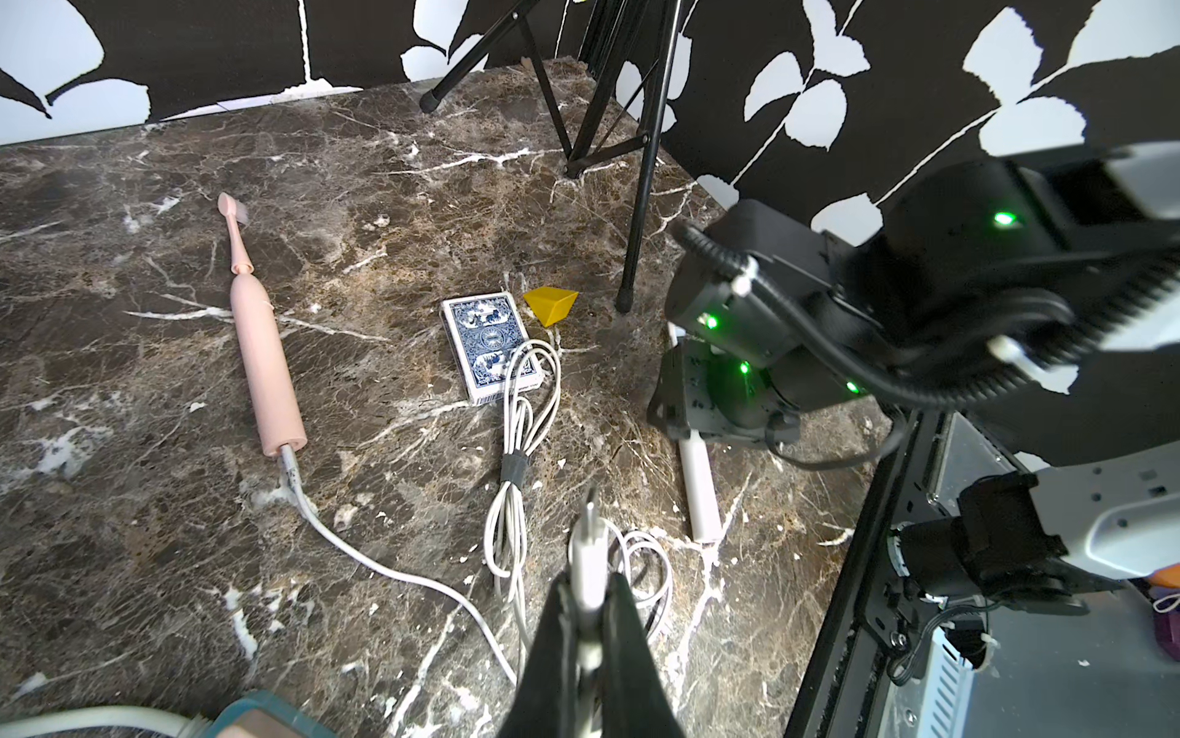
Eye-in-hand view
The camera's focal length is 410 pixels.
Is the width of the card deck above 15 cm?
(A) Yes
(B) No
(B) No

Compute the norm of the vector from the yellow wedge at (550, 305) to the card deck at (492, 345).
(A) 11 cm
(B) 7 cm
(B) 7 cm

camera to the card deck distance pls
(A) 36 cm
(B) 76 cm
(A) 36 cm

